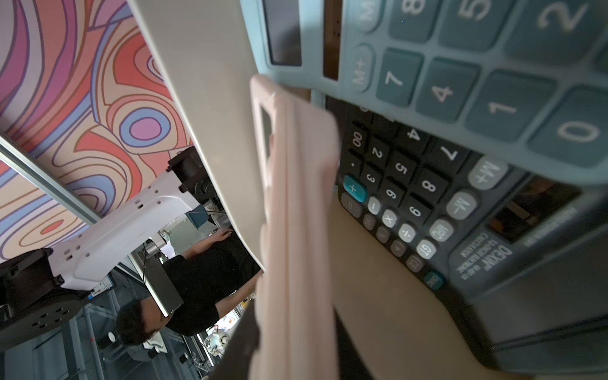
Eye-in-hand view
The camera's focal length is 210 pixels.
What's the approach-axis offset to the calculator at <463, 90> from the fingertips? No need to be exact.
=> 14 mm
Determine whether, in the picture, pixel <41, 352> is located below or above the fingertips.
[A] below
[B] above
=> A
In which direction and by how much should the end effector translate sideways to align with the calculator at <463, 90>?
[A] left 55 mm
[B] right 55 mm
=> B
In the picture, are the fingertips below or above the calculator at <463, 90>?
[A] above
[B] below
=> B
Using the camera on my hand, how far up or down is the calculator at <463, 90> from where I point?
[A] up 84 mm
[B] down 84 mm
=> A
